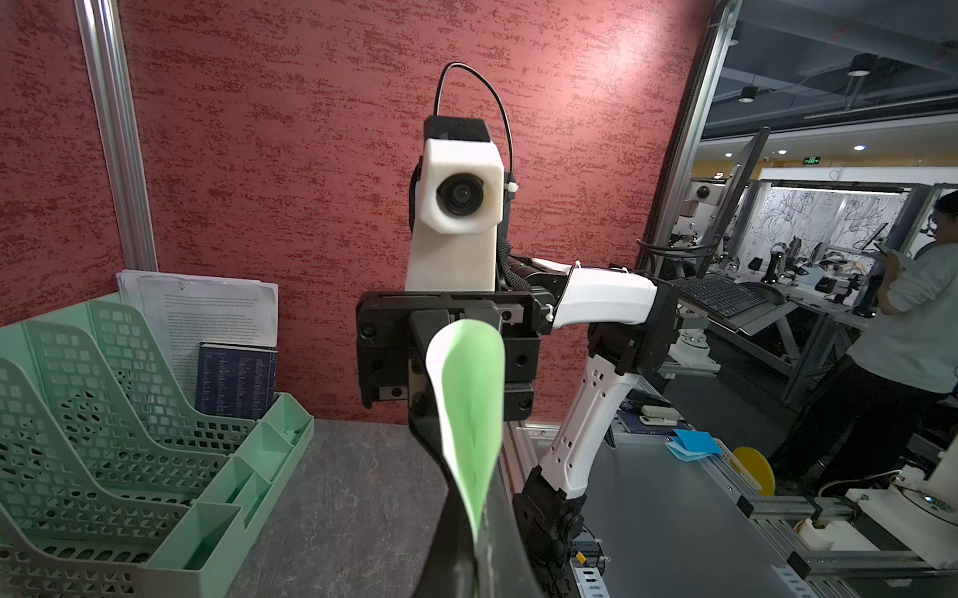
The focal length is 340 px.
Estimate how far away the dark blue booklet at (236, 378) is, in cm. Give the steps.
Actual span ≈ 12.9 cm
Opposite edges: (233, 417), (239, 345)
Apparent span = √((239 - 233)² + (417 - 345)²) = 72 px
Depth = focal length · actual span / apparent span = 340 · 12.9 / 72 = 60.9 cm
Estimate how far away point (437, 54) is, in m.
0.599
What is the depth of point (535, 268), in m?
0.322
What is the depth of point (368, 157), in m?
0.638
